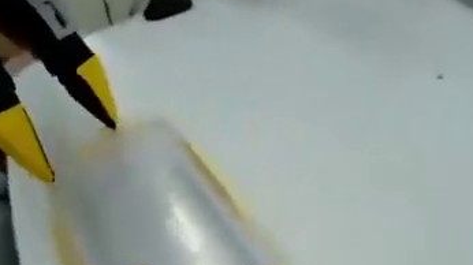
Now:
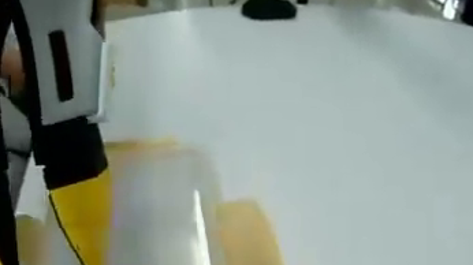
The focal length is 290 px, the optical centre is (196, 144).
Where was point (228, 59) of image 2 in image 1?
[150, 58]
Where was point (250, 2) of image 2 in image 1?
[150, 6]
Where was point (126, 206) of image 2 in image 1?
[116, 201]
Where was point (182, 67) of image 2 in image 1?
[113, 78]
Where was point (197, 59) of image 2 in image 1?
[123, 68]
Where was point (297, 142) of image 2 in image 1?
[233, 100]
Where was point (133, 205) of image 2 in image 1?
[122, 197]
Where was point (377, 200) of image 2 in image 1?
[317, 117]
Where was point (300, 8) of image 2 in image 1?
out of view
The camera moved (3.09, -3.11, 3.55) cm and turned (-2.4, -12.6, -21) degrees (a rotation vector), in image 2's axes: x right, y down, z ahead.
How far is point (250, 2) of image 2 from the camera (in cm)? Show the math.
In image 1: (150, 6)
Lens distortion: too large to triangulate
Depth by eye ~ 45.8 cm
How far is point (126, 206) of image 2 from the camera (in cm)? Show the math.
In image 1: (116, 201)
Lens distortion: small
Corrected for the turn = (116, 201) rotated by (2.4, 12.6, 21) degrees = (169, 167)
Shift in x = 169 - 126 = 43 px
Pixels from centre = 169 - 196 = -27 px
Depth = (focal length * move right - pixels from centre * move ahead) / shift = (290 * 3.09 - (-27) * 3.55) / 43 = (896.1 - (-95.85)) / 43 = 991.95 / 43 = 23.1 cm
